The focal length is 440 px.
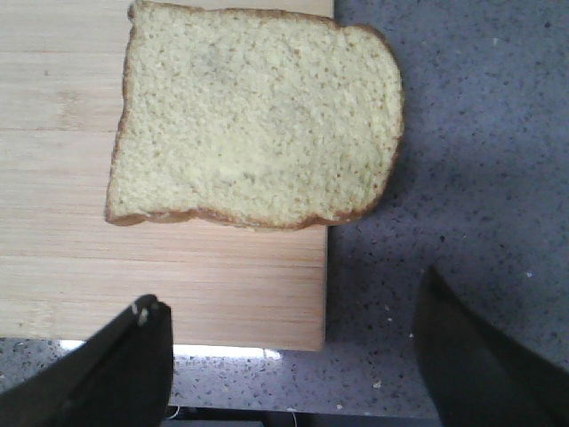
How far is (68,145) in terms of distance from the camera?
0.787ft

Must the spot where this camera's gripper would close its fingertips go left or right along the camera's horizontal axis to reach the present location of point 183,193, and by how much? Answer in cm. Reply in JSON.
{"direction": "left", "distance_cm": 5.1}

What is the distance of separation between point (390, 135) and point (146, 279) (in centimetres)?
14.3

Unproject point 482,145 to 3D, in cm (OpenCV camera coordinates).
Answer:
(11.2, -3.2, 24.5)

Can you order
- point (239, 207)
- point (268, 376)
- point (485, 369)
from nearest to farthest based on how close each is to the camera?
1. point (485, 369)
2. point (239, 207)
3. point (268, 376)

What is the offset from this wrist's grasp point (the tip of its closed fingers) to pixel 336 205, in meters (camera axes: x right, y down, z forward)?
(0.023, -0.031, 0.092)

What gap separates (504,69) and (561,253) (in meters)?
0.106

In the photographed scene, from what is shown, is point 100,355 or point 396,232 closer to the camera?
point 100,355

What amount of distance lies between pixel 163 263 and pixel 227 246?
3.4 cm

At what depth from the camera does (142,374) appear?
0.097m

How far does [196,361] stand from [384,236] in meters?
0.122

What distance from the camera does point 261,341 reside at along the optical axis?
0.218 meters

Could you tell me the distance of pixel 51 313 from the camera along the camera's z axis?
8.88 inches

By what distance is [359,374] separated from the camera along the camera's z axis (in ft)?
0.753

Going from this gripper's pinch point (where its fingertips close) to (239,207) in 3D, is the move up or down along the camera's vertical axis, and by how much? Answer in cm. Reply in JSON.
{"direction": "up", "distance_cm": 3.0}

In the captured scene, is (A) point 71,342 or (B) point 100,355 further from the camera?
(A) point 71,342

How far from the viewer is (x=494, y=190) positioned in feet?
0.791

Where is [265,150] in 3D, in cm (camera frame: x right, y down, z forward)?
(-0.8, -2.6, 21.5)

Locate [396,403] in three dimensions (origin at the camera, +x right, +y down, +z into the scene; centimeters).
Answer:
(5.9, 10.3, 22.7)

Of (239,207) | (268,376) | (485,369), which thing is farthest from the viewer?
(268,376)

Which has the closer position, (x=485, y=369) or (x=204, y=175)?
(x=485, y=369)

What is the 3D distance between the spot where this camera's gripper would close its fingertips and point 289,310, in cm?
10.6

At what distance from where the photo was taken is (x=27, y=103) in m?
0.244

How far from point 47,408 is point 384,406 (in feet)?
0.646

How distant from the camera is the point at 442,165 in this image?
0.803 feet

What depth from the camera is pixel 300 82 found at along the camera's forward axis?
220 millimetres

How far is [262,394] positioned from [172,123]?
0.148 metres
